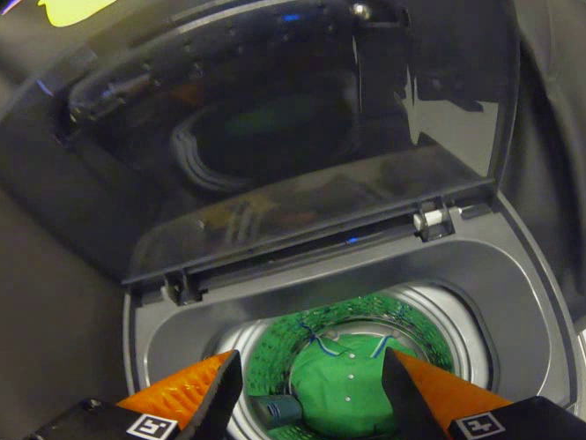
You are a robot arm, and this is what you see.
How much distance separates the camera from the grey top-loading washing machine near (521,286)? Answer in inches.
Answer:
The depth is 6.4in.
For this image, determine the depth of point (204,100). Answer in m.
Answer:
I'd estimate 0.140m.
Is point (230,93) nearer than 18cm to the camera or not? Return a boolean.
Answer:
True
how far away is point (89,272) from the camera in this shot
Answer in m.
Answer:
Its depth is about 0.228m.
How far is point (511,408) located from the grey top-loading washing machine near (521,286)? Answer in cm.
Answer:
Best guess: 14.9cm.
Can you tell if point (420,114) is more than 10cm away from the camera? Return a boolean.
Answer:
True
